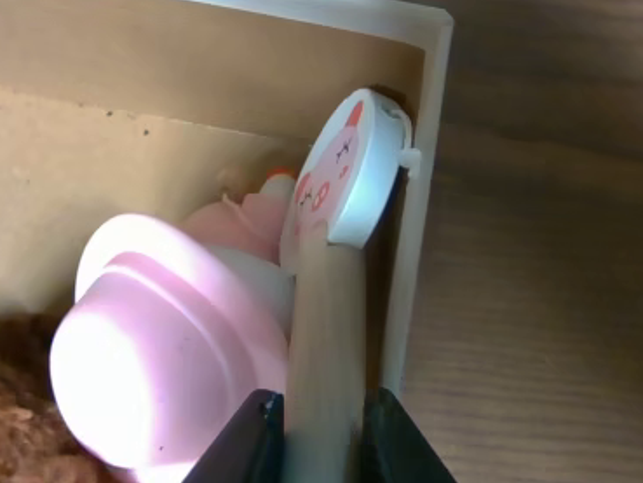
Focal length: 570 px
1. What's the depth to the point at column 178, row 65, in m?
0.154 meters
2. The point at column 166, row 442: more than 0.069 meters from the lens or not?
yes
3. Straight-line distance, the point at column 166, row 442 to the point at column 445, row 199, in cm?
13.6 centimeters
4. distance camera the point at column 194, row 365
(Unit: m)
0.113 meters
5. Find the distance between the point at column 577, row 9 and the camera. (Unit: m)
0.222 meters
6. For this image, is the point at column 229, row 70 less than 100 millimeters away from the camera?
no
